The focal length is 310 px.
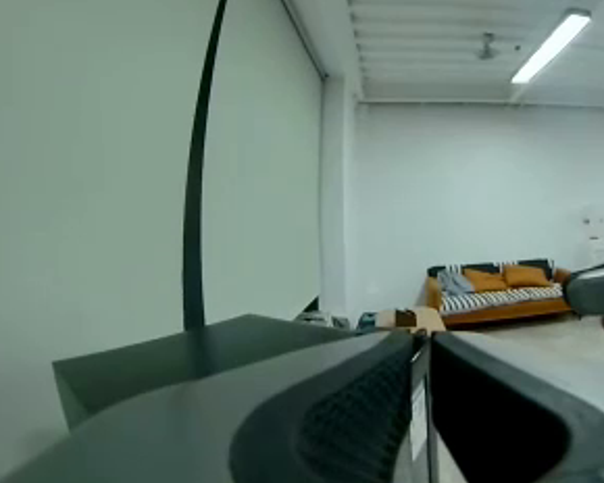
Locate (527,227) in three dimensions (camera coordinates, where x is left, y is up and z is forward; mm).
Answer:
(-2788, 76, 3286)

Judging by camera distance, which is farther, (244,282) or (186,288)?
(244,282)

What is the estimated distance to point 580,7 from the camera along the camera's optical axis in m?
1.32

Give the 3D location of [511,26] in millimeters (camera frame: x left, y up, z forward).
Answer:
(-1715, 1890, 1906)

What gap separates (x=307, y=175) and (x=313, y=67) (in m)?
0.95

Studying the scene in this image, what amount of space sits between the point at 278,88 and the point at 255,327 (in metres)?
1.59

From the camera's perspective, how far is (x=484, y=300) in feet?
9.77

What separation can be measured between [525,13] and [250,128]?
2.39 meters

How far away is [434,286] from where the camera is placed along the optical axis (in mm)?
3342

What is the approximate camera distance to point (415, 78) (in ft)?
10.73

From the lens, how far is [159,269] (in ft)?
3.34

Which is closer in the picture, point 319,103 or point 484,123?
point 319,103

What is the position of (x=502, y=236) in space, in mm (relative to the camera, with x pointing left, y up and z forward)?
(-2449, -14, 3391)

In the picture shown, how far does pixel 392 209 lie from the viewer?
3.75 m

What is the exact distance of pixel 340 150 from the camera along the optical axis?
2.81 meters

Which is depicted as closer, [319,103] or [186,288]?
[186,288]

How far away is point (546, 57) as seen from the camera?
1.72 m

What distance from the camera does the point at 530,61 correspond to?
1.86 m

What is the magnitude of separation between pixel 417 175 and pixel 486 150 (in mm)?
975

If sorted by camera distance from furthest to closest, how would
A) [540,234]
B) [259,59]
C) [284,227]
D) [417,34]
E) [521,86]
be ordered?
1. [540,234]
2. [521,86]
3. [417,34]
4. [284,227]
5. [259,59]

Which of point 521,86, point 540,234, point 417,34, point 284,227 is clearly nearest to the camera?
point 284,227

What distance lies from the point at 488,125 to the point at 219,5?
3557mm

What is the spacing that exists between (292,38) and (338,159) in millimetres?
1162
